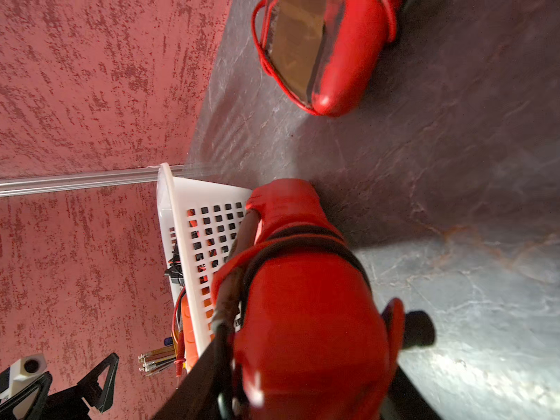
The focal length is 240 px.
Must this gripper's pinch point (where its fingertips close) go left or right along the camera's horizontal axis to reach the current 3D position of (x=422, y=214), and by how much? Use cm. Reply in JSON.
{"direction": "right", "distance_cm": 7.3}

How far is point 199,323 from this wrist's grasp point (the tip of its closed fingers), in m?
0.146

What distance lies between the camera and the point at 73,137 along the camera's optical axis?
0.531 m

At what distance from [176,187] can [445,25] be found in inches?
8.81

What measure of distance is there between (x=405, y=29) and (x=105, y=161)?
0.785 m

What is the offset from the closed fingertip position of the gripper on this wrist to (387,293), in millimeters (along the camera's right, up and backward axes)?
(67, -4, -61)

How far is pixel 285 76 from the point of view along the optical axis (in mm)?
142

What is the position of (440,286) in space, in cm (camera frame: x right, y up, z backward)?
(8.9, -3.9, -12.4)

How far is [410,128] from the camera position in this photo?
12.4 centimetres

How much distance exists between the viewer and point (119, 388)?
67.5 cm

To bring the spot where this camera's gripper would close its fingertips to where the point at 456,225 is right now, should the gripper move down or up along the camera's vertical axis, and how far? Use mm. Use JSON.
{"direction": "up", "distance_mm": 42}

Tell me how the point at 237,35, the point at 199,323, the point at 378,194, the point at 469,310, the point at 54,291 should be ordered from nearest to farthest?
the point at 469,310
the point at 378,194
the point at 199,323
the point at 237,35
the point at 54,291

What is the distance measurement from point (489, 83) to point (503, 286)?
8.3cm

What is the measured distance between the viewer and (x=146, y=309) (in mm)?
734

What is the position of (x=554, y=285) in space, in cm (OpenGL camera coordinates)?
(10.7, -2.7, -8.5)

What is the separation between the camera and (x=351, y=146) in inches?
6.38

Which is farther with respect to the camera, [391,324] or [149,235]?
[149,235]

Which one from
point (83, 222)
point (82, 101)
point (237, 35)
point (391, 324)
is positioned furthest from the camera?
point (83, 222)

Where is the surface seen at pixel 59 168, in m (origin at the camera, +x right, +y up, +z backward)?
(-0.574, 0.101, -0.654)

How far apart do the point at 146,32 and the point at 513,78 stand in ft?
1.366

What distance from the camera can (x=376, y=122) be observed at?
142 mm

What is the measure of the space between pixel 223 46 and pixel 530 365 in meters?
0.404

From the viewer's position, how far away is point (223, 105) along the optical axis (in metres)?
0.370

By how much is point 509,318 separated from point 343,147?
0.410ft

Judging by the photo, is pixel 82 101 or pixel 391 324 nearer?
pixel 391 324

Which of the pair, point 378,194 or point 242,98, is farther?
point 242,98

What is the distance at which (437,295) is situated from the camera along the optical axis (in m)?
0.127
